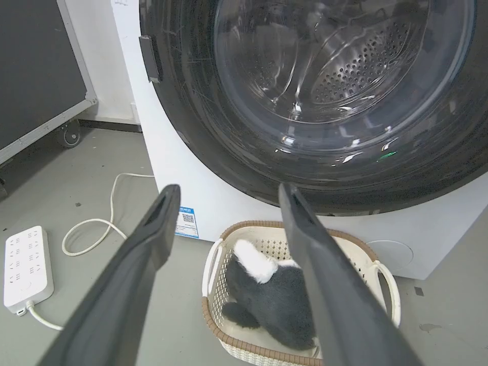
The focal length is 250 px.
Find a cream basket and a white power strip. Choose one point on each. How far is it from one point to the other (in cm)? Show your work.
Cream basket: pixel (269, 239), depth ≈ 53.1 cm
White power strip: pixel (27, 270), depth ≈ 58.7 cm
Gap across the image ≈ 58.7 cm
Depth gap = 58.7 − 53.1 = 5.6 cm
Total distance = √(gap across the image² + depth gap²) = √(58.7² + 5.6²) = 59.0 cm
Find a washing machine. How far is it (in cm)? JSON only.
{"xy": [372, 100], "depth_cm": 37.1}
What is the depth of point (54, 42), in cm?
88.5
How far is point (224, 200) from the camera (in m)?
0.526
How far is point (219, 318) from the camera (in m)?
0.475
